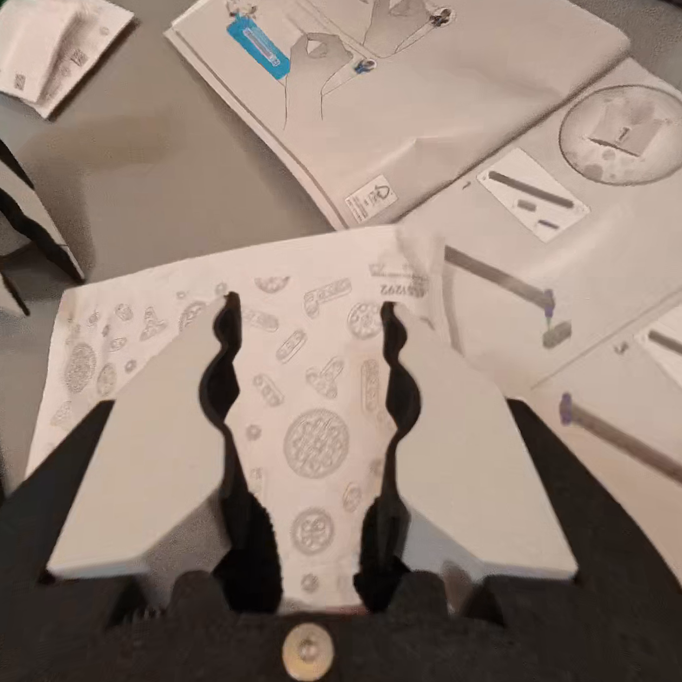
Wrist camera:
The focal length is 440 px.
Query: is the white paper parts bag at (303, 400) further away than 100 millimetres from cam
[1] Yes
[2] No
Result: [1]
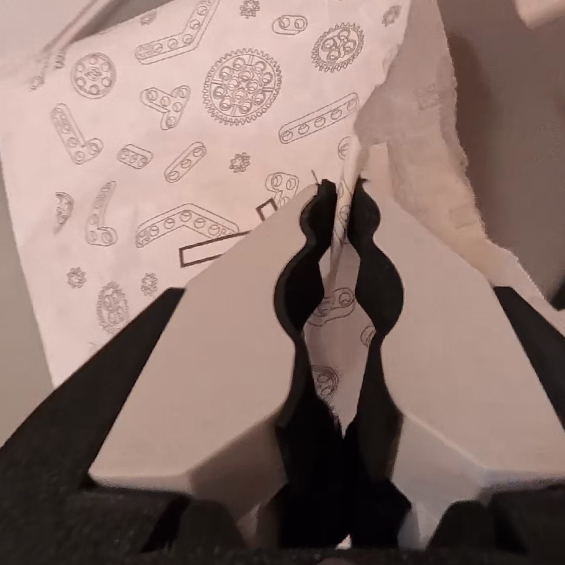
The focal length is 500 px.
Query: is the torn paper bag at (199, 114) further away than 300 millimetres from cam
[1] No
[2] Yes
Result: [1]
